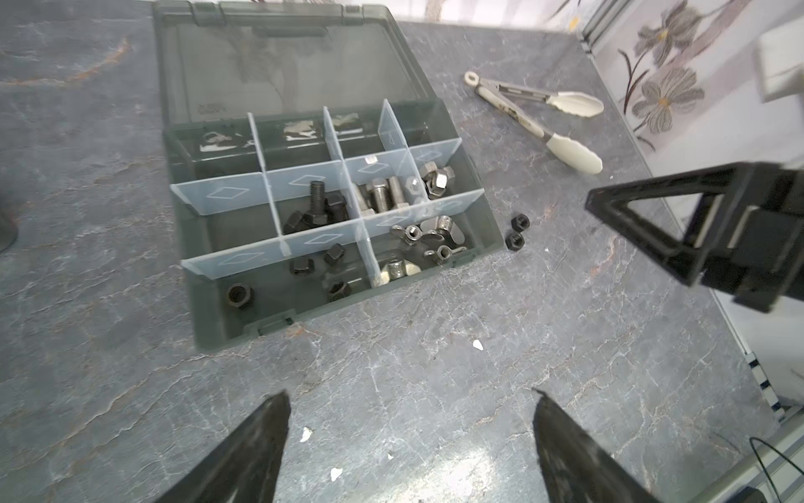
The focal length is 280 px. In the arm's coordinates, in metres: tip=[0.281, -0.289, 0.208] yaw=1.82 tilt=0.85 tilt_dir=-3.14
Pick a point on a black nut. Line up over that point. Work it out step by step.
Black nut: pixel (515, 242)
Going straight down, the gripper lands at: (352, 376)
Offset right in the picture ≈ 0.201 m
Offset up in the picture ≈ 0.150 m
Picture right, in the arm's axes = (cos(yaw), sin(yaw)) = (cos(1.82), sin(1.82)) = (-0.247, 0.969)
Picture up, in the arm's axes = (-sin(yaw), cos(yaw)) = (-0.969, -0.247)
Move = offset right × picture right + offset up × picture up = 0.201 × (-0.247, 0.969) + 0.150 × (-0.969, -0.247) = (-0.195, 0.158) m
Goal = tip + move = (0.281, -0.289) + (-0.195, 0.158) = (0.086, -0.131) m
Distance to move = √((-0.195)² + 0.158²) = 0.251 m
Lined up already (within 0.02 m)? 0.251 ≥ 0.02, so no
